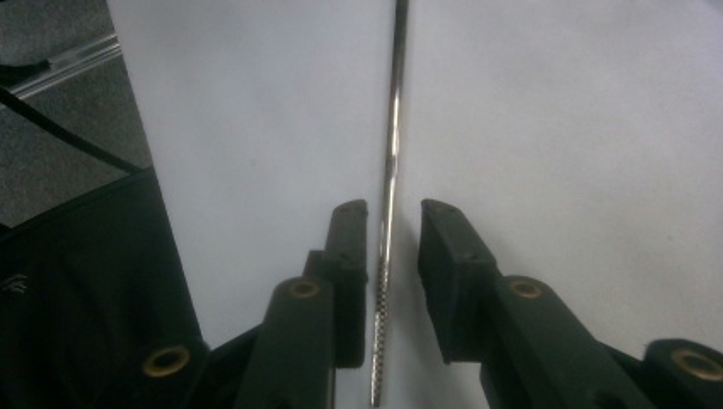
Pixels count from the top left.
* **the thin metal chopstick at pixel (393, 128) depth value:** 13.4 cm
* **point (104, 63) depth value:** 100.8 cm
* **point (633, 329) depth value:** 10.5 cm
* **point (432, 350) depth value:** 10.9 cm
* **point (329, 40) depth value:** 15.0 cm
* **point (295, 21) depth value:** 15.5 cm
